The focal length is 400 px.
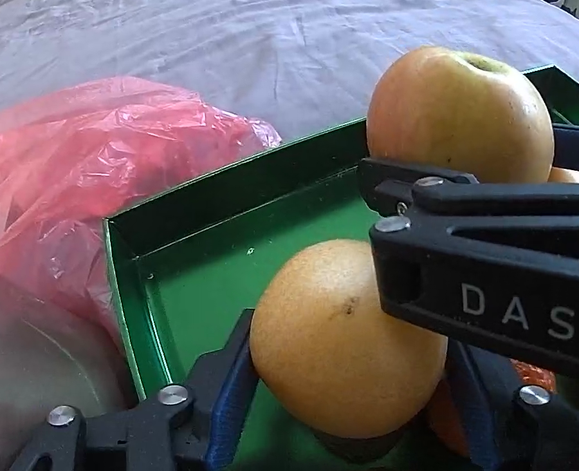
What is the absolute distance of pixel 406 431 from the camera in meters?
0.13

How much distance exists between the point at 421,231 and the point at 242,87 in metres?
0.22

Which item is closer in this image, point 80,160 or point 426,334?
point 426,334

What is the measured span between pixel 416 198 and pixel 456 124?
3.6 centimetres

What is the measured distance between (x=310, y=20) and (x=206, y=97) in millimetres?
139

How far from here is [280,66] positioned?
0.885 feet

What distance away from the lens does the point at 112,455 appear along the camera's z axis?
2.69 inches

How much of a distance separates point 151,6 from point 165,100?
1.025ft

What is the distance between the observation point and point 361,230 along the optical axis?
7.29 inches

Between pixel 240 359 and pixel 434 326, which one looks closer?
pixel 434 326

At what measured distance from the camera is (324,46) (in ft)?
0.93

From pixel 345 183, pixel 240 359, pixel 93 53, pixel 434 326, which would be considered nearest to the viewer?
pixel 434 326

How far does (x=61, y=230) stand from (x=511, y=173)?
191 mm

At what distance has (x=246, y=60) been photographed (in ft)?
0.93

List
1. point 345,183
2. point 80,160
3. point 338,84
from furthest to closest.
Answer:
point 338,84 → point 345,183 → point 80,160

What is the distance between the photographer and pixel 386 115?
0.12 meters

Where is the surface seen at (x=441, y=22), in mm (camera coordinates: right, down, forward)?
(136, -200, 311)

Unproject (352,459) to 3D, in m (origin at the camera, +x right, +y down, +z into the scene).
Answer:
(0.020, 0.080, 0.124)

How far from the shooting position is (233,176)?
0.18m

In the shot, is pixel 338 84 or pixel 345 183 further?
pixel 338 84

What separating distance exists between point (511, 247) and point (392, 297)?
1.05 inches

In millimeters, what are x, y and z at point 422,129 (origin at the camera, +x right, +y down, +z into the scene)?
(40, -32, 112)

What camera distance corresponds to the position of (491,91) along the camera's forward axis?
10.4 cm
